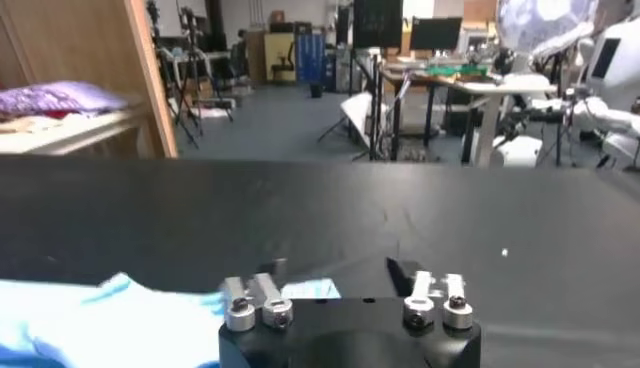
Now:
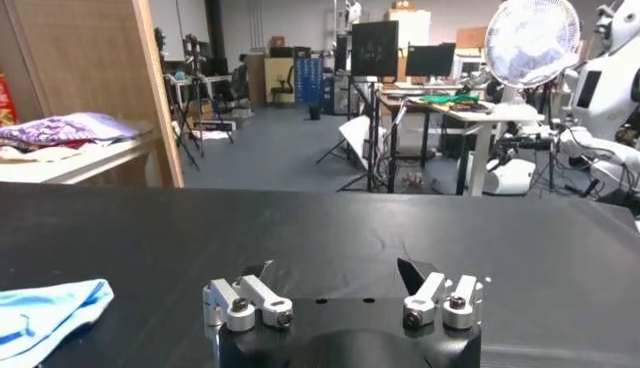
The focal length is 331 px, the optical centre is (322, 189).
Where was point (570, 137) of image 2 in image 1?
[584, 109]
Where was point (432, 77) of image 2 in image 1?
[437, 51]
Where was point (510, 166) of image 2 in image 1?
[516, 143]
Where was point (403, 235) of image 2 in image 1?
[407, 206]
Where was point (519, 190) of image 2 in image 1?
[525, 168]
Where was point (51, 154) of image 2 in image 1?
[31, 124]
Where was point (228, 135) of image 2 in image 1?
[227, 113]
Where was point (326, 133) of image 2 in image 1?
[327, 111]
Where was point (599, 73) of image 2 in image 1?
[618, 40]
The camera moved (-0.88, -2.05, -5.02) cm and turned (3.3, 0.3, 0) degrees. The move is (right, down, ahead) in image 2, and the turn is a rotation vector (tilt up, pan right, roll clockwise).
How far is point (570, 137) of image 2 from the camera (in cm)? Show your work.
Match in image 1: (584, 109)
Lens distortion: small
With the camera's turn undone = (584, 109) rotated by (-3.3, -0.3, 0) degrees = (578, 129)
Parallax in x = 578 − 570 = 8 px, too small to triangulate
Depth by eye ≈ 125.6 cm
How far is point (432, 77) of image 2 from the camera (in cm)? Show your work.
Match in image 1: (437, 51)
Lens distortion: small
With the camera's turn undone = (437, 51) rotated by (-3.3, -0.3, 0) degrees = (433, 73)
Parallax in y = 73 − 77 = -4 px, too small to triangulate
Depth by eye ≈ 372.7 cm
